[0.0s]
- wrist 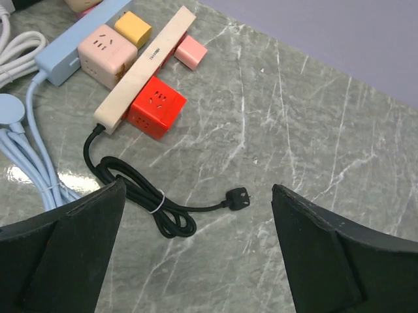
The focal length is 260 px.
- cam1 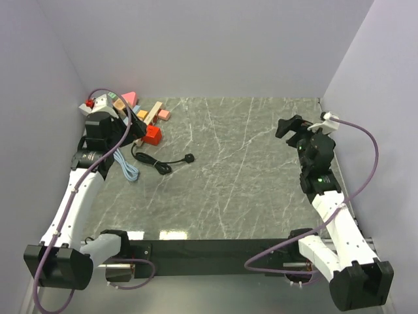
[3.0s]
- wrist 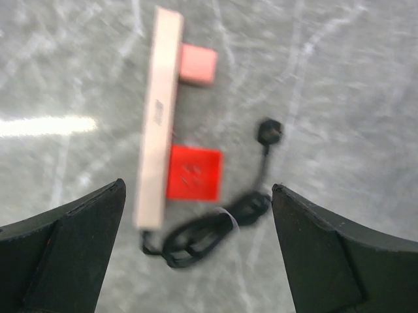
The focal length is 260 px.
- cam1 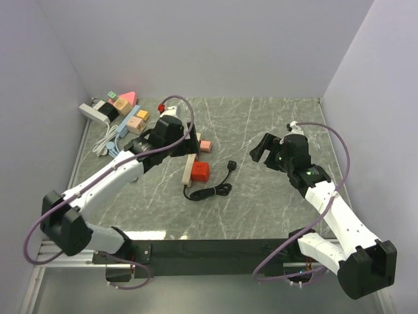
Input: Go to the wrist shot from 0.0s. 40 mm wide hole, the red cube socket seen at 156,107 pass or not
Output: No
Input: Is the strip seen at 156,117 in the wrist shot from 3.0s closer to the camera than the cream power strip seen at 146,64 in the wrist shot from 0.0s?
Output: Yes
